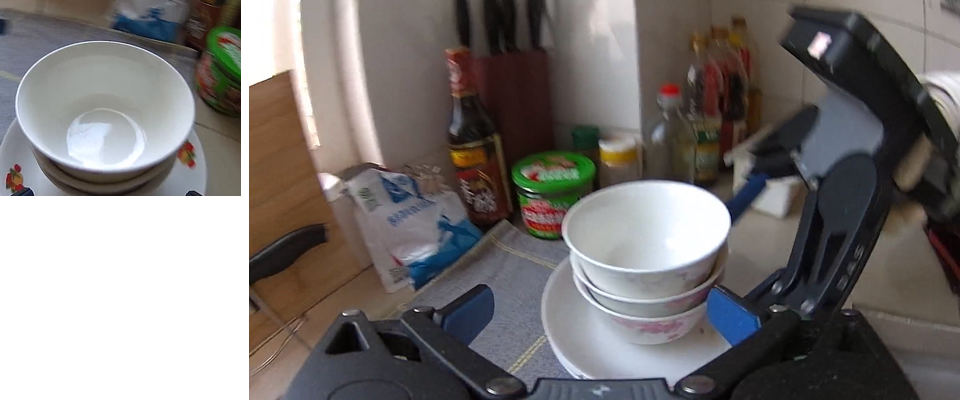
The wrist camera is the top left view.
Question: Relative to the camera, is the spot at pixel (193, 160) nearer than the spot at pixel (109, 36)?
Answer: Yes.

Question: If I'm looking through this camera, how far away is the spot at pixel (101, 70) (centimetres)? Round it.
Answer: 17 centimeters or so.

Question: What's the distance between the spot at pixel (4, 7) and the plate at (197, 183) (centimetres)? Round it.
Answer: That's roughly 47 centimeters.

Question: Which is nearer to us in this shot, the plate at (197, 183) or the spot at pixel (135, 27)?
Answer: The plate at (197, 183) is closer.

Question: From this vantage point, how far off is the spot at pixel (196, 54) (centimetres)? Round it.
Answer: Roughly 36 centimeters from the viewpoint.

